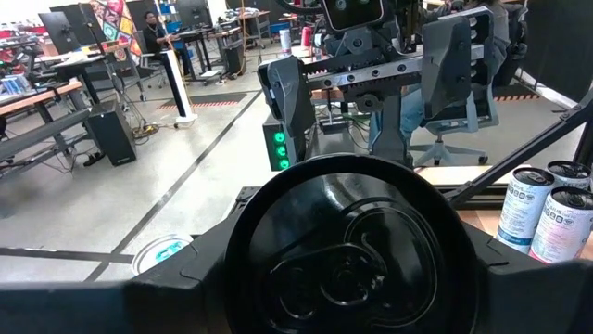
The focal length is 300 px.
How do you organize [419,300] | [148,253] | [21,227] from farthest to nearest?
[21,227]
[148,253]
[419,300]

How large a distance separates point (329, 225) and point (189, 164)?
10.704 ft

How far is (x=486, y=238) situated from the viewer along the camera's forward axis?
0.244 feet

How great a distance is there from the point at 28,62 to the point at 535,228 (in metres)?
4.588

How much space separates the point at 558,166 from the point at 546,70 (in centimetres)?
363.9

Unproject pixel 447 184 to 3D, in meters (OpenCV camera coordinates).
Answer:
(0.360, 0.035, 0.720)

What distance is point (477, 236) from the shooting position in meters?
0.076

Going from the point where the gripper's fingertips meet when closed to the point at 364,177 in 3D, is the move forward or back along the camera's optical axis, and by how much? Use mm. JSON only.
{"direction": "back", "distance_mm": 30}

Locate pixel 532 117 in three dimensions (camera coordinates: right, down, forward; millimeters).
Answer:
(2294, -511, 2912)

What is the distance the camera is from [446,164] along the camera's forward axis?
2339 millimetres

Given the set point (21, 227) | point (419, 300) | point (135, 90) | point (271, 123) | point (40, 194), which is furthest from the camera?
point (135, 90)

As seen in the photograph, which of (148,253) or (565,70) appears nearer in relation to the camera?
(148,253)

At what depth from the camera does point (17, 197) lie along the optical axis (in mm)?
2964

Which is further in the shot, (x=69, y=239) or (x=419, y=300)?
(x=69, y=239)

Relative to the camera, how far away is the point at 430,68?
0.635ft

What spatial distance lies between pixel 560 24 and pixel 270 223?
4.114m

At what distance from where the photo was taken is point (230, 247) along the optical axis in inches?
2.85

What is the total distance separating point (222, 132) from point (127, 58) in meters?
2.986

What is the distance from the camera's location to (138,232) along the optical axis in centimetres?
223.9

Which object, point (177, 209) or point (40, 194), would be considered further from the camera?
point (40, 194)

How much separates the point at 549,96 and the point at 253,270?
13.791ft

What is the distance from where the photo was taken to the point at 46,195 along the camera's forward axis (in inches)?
115.09

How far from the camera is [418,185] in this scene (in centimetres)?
7.5

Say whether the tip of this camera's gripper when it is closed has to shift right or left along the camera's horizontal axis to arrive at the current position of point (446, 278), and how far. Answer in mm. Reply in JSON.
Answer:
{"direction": "right", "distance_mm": 25}

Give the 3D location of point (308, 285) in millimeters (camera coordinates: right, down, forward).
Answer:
(2, 28, 72)

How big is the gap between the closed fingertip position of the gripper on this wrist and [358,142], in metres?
2.796

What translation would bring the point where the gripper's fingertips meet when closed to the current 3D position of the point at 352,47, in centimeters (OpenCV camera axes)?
(3.4, -11.7, 13.2)
